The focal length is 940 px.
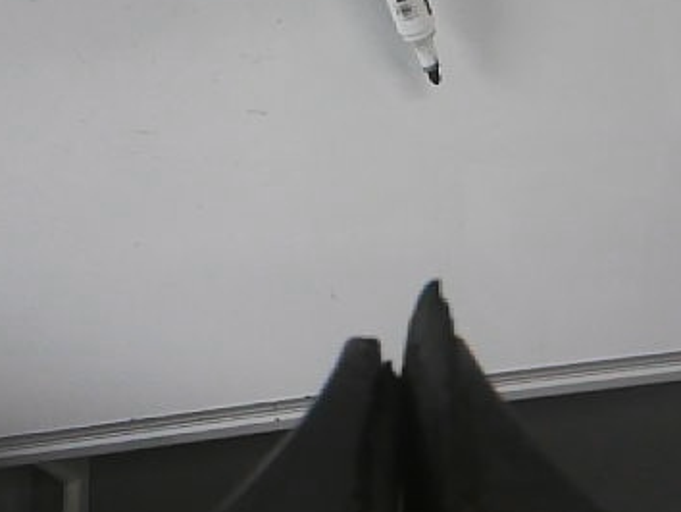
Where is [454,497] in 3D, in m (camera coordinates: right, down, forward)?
(0.010, 0.021, 0.082)

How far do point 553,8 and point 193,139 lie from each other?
15.5 centimetres

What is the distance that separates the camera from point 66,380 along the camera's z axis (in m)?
0.462

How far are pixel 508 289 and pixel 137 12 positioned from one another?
0.205m

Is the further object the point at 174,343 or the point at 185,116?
the point at 174,343

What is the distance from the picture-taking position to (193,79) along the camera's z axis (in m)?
0.377

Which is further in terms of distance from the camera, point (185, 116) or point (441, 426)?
point (185, 116)

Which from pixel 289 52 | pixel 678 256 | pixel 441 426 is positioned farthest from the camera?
pixel 678 256

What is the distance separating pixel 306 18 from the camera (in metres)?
0.364

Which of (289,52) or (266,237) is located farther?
(266,237)

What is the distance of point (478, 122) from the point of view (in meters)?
0.388

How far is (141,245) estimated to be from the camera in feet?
1.378

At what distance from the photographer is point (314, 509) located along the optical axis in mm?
79

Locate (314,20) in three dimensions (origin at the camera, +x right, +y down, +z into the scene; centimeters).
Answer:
(-1.0, -9.2, 36.4)

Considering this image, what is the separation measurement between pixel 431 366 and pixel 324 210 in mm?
307

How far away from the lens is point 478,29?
0.366 m

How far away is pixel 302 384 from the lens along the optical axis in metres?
0.467

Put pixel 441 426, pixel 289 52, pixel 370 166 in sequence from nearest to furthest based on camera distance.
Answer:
pixel 441 426 → pixel 289 52 → pixel 370 166

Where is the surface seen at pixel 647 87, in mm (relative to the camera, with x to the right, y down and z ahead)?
(127, -70, 380)

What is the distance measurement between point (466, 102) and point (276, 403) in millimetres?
181

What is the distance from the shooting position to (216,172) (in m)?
0.400

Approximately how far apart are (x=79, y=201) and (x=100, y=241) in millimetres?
21

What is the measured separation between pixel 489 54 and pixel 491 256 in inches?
3.88
